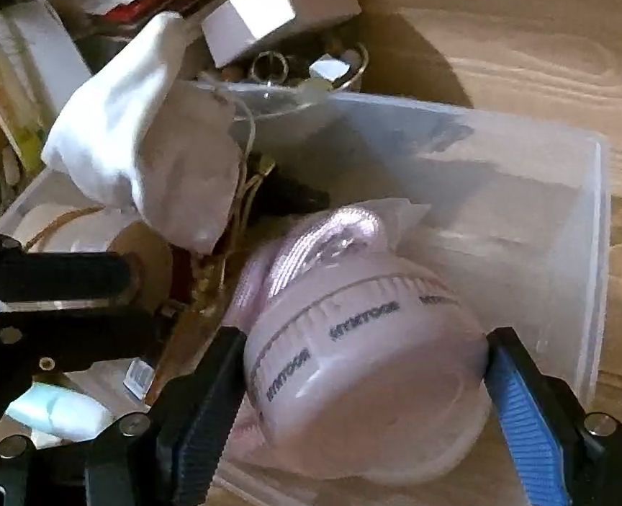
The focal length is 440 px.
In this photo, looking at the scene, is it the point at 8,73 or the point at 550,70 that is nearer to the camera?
the point at 550,70

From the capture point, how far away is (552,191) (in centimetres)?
16.8

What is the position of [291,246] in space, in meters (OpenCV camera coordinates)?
(-0.009, -0.003, 0.197)

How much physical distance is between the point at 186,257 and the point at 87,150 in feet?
0.226

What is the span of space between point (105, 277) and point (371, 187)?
0.136 m

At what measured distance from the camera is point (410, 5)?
23.9 centimetres

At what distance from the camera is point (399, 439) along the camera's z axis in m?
0.105

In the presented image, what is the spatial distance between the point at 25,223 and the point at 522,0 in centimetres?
28.6

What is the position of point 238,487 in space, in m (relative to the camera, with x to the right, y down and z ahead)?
(-0.019, 0.056, 0.096)

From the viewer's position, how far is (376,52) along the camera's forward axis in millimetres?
276

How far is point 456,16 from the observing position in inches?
9.01

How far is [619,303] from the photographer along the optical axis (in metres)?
0.172

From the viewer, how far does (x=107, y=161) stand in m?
0.163

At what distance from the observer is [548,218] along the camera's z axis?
18.0cm

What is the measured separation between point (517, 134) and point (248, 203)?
0.430 feet

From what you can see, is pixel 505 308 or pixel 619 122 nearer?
pixel 505 308

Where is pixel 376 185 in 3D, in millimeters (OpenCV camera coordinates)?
(33, -34, 222)

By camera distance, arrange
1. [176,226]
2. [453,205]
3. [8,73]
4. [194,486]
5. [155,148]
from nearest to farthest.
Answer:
[194,486], [155,148], [176,226], [453,205], [8,73]

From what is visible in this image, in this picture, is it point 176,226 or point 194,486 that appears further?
point 176,226

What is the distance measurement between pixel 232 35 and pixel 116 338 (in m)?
0.186

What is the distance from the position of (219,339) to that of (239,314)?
0.258 ft

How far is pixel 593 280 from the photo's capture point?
0.350 feet

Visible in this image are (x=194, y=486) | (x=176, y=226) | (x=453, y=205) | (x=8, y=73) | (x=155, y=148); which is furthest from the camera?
(x=8, y=73)
